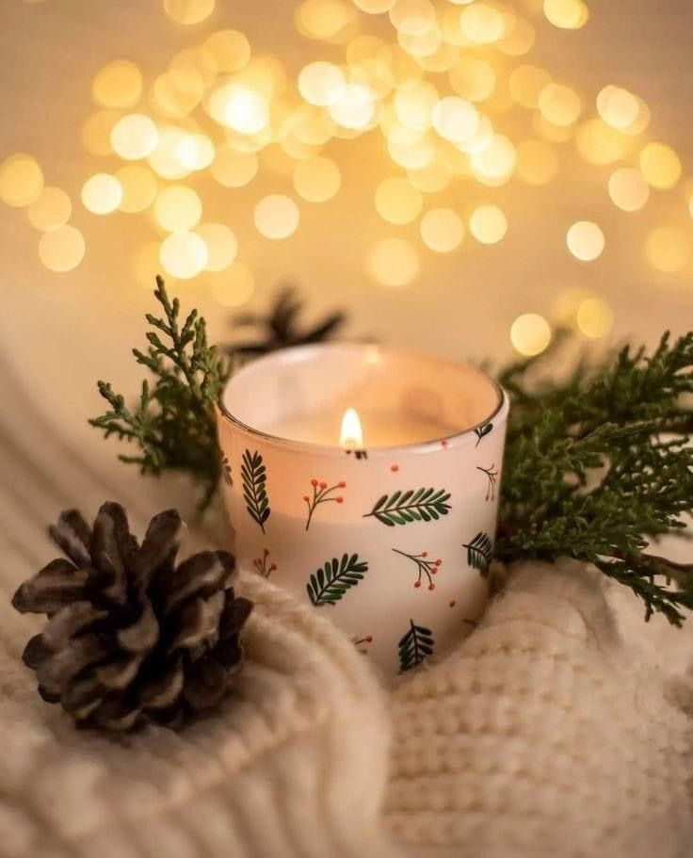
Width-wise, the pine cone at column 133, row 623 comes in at 5 centimeters.
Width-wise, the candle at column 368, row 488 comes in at 8 centimeters.
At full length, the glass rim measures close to 8 centimeters.
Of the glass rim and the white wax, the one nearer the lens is the glass rim.
